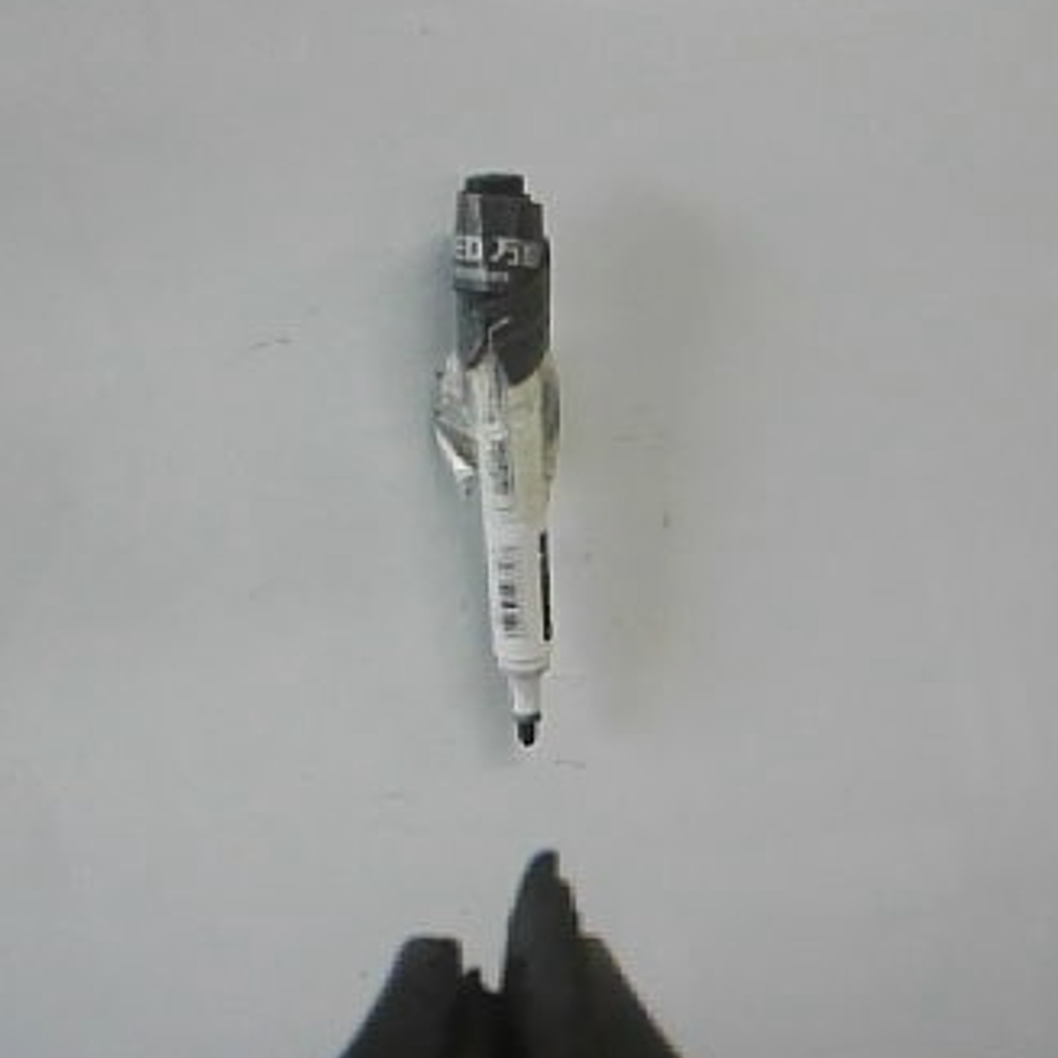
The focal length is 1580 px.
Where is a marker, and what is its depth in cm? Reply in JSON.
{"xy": [496, 389], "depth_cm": 34.9}
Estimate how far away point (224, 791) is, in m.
0.413
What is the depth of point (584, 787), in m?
0.420
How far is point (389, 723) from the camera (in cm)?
40.9
